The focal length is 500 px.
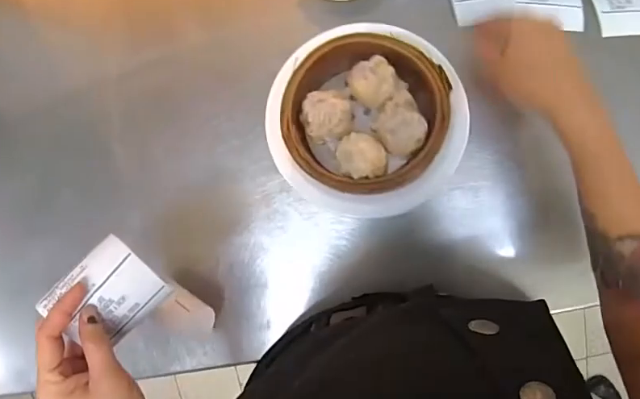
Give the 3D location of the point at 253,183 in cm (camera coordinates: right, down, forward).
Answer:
(-6.6, -1.7, 49.6)

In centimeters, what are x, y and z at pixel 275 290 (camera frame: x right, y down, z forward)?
(-4.6, 9.3, 50.7)

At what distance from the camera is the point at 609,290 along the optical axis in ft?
1.047

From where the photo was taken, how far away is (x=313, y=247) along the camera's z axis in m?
0.505

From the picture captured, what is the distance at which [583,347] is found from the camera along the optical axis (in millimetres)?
491

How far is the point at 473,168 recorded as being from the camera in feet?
1.839

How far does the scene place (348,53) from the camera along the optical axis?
0.435m

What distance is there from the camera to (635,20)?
1.476 ft

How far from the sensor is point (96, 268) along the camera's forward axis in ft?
1.074

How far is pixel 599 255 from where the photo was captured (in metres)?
0.324

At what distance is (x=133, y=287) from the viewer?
33.8cm
